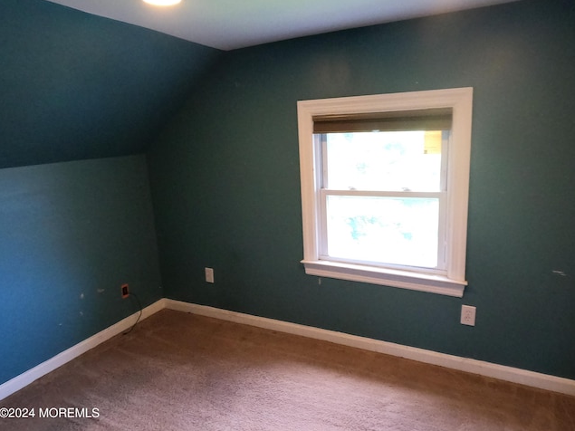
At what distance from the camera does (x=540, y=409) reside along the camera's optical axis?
199 centimetres

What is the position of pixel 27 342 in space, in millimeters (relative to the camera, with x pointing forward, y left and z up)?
(2389, 1575, -771)

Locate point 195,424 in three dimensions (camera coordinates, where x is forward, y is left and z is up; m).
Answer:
(2.01, 0.47, -1.06)

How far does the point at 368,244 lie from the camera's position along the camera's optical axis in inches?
99.6

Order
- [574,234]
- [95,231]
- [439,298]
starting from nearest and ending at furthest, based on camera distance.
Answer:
[574,234] < [439,298] < [95,231]

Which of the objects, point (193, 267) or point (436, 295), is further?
point (193, 267)

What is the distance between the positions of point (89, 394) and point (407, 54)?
2601 mm

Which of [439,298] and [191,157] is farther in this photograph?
[191,157]

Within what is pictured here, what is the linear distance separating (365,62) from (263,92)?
2.23 ft

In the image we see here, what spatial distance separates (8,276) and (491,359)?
2.82 metres

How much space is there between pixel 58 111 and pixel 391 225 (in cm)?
199

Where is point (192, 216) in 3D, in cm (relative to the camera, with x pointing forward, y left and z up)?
(303, 73, -1)

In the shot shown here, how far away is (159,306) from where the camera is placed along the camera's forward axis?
330 centimetres

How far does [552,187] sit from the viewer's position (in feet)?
6.33

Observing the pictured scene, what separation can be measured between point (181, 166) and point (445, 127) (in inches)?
73.1

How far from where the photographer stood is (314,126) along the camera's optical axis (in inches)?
95.2

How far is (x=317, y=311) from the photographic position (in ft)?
8.88

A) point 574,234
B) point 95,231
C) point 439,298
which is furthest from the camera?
point 95,231

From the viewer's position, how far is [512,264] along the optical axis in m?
2.09

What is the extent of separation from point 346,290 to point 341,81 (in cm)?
130

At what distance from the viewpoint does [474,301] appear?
2216 millimetres

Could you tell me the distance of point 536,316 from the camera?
2.09 metres

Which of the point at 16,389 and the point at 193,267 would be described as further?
the point at 193,267
